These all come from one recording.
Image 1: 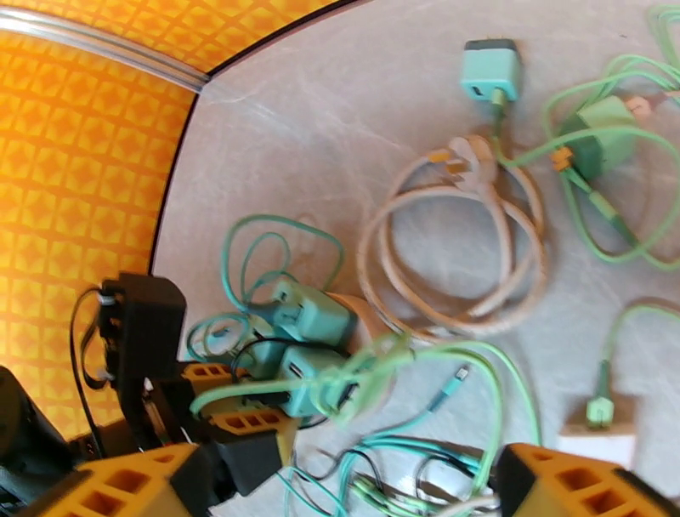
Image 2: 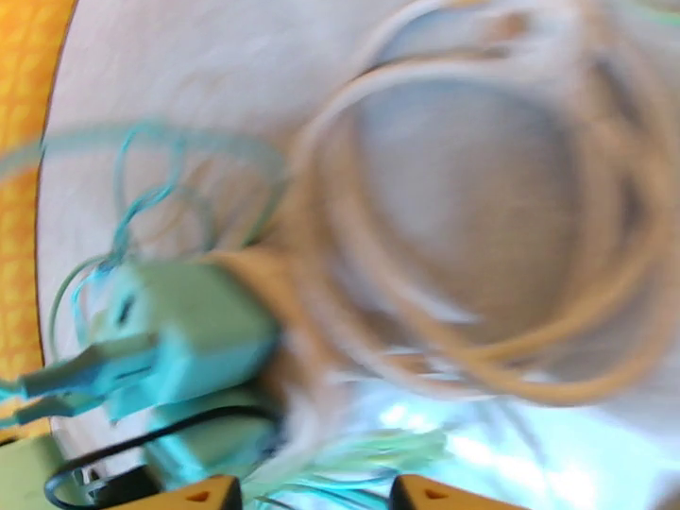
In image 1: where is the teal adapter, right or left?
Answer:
right
